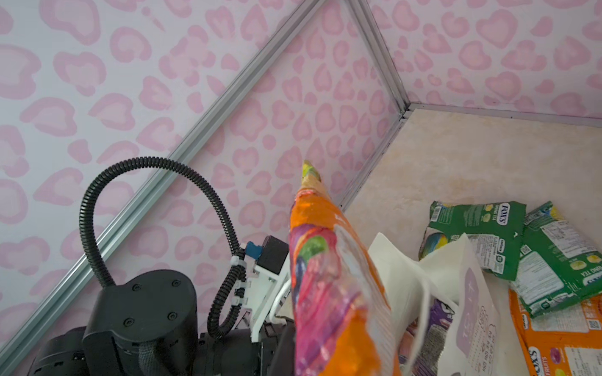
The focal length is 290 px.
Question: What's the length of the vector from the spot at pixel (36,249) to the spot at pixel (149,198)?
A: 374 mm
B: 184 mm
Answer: B

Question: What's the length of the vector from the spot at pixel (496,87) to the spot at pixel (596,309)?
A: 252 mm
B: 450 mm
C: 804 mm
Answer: B

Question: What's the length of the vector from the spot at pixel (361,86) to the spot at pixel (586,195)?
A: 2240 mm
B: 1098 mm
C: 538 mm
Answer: C

